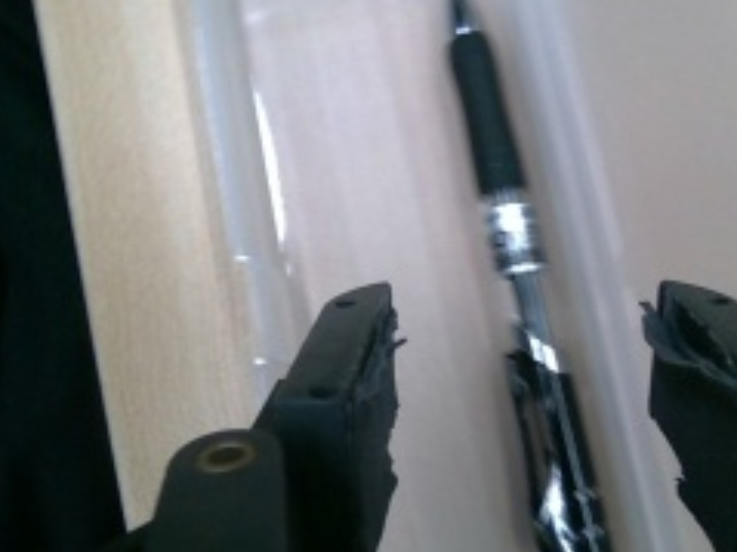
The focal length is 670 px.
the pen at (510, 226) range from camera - 0.150 m
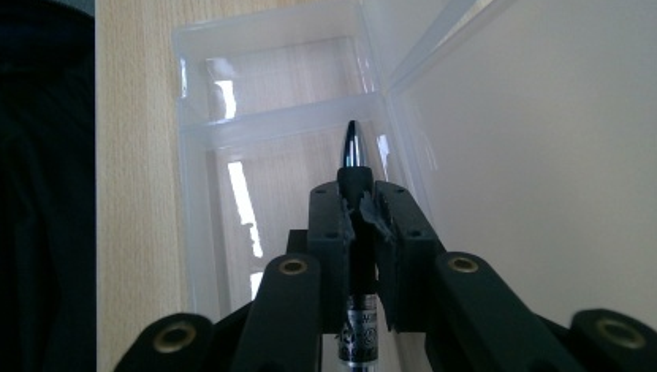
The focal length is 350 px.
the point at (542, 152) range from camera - 0.131 m
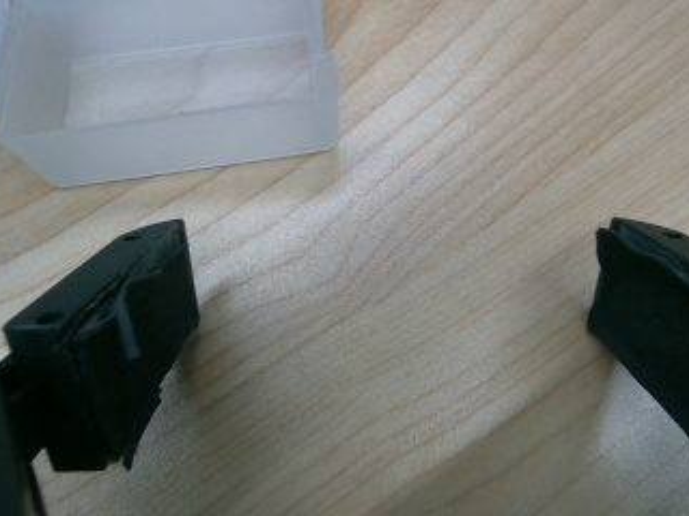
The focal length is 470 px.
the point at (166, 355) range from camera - 0.079 m
